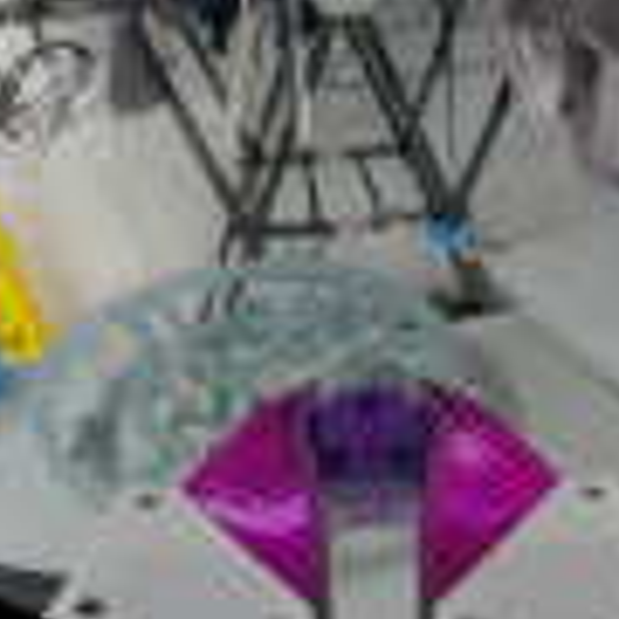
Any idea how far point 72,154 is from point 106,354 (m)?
~1.182 meters
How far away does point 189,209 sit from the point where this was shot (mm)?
~1646 millimeters
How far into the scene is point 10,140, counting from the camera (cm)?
~79.8 centimeters
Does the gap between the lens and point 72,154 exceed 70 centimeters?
yes
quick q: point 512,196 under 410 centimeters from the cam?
yes
